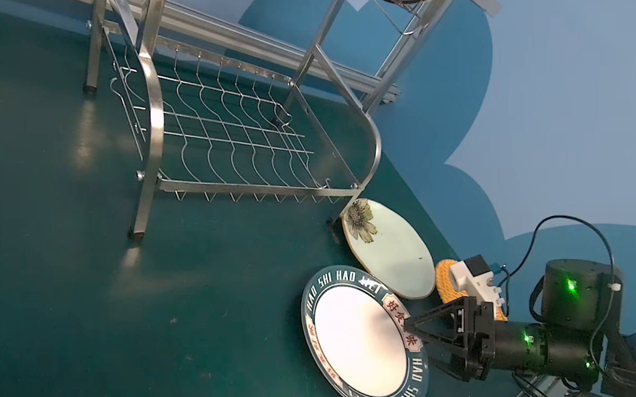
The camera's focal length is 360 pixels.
1. How far is point [304, 308] from me, looking through this camera?
408 mm.
2. Depth-wise, which is further back, point [30, 329] or point [481, 143]?
Point [481, 143].
3. Is point [305, 173] more distant from the camera than 400 mm?
Yes.
4. Is point [282, 248] at less than 230 mm from the camera?
No.
5. Estimate depth: point [566, 116].
704 mm.
6. Can you estimate how far point [304, 308] is from point [305, 173]?
261 mm.
7. Checking: how far is point [232, 102] from point [566, 116]?
604 mm.
